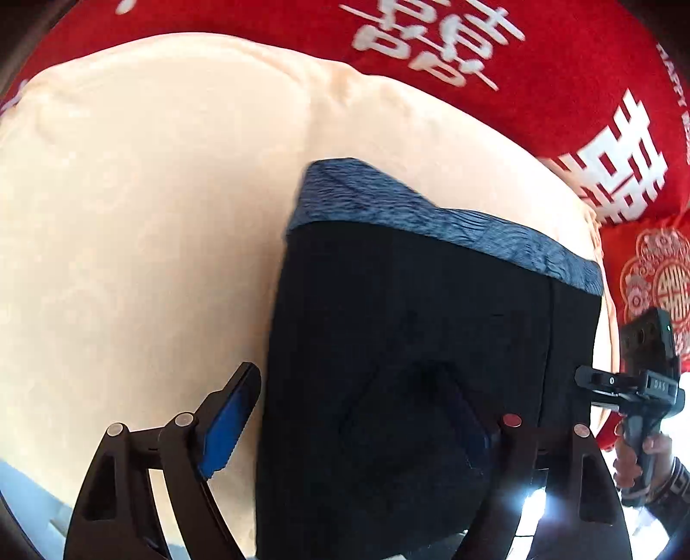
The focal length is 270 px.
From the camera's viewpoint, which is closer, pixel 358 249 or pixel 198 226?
pixel 358 249

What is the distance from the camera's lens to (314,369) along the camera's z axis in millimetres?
93

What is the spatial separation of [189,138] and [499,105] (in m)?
0.340

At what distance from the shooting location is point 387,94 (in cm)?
22.2

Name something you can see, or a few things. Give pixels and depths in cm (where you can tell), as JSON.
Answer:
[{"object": "pants", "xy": [414, 345], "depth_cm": 10.4}, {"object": "cream bed sheet", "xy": [130, 216], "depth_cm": 12.6}, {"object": "blue-grey patterned waistband", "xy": [431, 216], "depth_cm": 10.8}, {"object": "red patterned cushion", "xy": [656, 267]}]

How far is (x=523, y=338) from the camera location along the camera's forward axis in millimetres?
126

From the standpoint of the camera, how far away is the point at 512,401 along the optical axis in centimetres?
12.0

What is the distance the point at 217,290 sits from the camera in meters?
0.147

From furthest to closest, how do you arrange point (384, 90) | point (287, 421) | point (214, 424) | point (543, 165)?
1. point (543, 165)
2. point (384, 90)
3. point (287, 421)
4. point (214, 424)

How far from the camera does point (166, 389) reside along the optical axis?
0.124 m

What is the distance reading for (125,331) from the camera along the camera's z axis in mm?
117

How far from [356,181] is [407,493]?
5.58 inches

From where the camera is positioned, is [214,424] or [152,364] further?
[152,364]

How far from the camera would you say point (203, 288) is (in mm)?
144

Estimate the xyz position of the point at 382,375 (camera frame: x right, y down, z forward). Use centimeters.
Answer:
(1.4, 3.2, 9.9)

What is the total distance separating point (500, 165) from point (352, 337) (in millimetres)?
301

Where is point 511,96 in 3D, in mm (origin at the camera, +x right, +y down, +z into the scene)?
(201, -241, 211)

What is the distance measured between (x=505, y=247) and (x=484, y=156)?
200 mm
